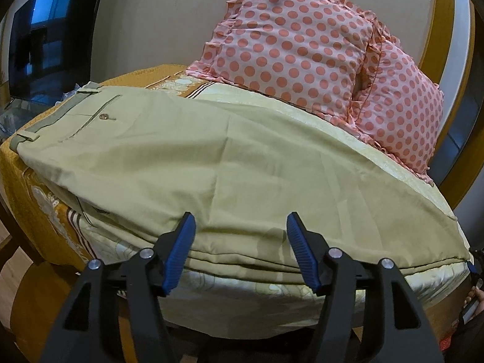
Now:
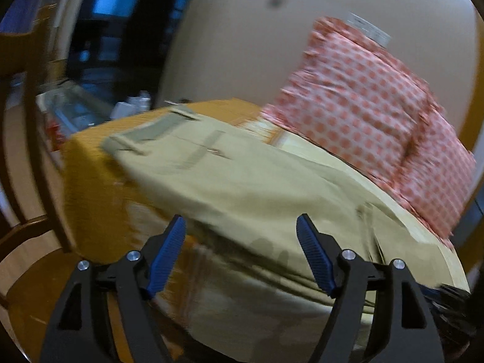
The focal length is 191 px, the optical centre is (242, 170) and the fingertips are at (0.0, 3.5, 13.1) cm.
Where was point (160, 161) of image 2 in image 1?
[48, 141]
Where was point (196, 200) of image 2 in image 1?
[69, 169]
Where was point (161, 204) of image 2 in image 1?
[42, 179]
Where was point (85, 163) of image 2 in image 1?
[8, 167]
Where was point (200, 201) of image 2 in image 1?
[72, 169]
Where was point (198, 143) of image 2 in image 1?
[92, 113]
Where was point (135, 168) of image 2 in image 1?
[27, 155]
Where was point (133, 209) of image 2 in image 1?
[35, 193]
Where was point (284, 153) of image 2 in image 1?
[197, 101]
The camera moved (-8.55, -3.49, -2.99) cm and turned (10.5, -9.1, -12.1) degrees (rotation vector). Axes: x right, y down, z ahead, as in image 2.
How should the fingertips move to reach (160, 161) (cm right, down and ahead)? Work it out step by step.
Match in image 1: (48, 141)
Lens distortion: too large to triangulate
Depth ≈ 17.6 cm
Right of the camera ≈ -8.0 cm
Down from the camera ≈ -0.9 cm
From the fingertips = (right, down, depth) - fingertips = (-8.0, -0.9, 17.6) - (0.0, 3.5, 13.1) = (-8.0, -4.4, 4.5) cm
Would closing now pinch that exact spot? no
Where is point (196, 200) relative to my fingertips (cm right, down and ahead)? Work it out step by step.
Match in image 1: (69, 169)
Lens distortion: too large to triangulate
Depth ≈ 14.3 cm
Right of the camera ≈ -3.6 cm
Down from the camera ≈ 2.3 cm
From the fingertips = (right, down, depth) - fingertips = (-3.6, 2.3, 14.3) - (0.0, 3.5, 13.1) = (-3.6, -1.2, 1.2) cm
Would closing now pinch that exact spot? no
